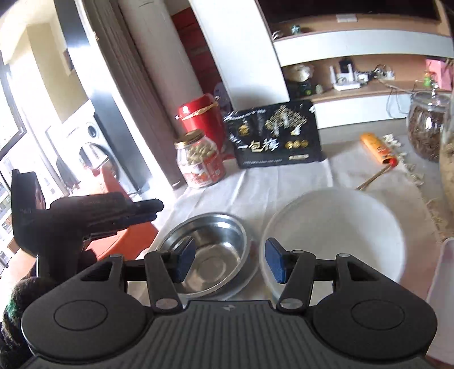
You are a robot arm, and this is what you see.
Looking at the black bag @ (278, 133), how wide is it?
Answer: It measures about 15.7 centimeters.
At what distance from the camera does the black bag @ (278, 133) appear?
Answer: About 51.1 centimeters from the camera.
